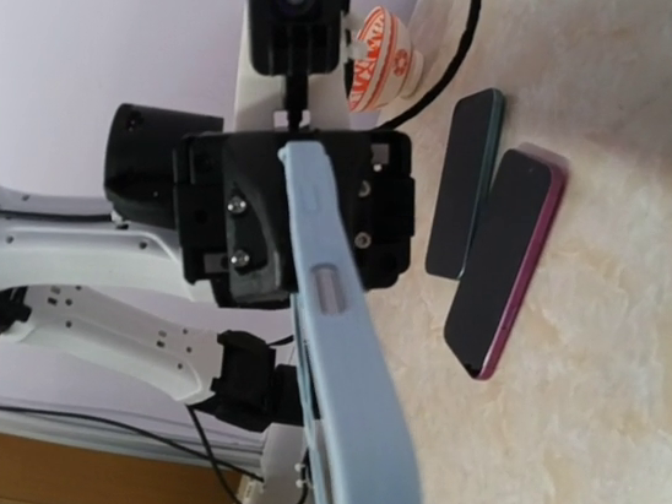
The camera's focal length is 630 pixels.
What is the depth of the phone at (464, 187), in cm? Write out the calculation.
Physical size ≈ 14.5 cm
Endpoints: (447, 278), (483, 91)
Size in the image = √((483 − 447)² + (278 − 91)²) = 190 px
Distance from the camera = focal length × physical size / size in the image = 630 × 14.5 / 190 = 48.1 cm
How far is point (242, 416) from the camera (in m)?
0.589
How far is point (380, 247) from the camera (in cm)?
26.4
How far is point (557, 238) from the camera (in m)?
0.360
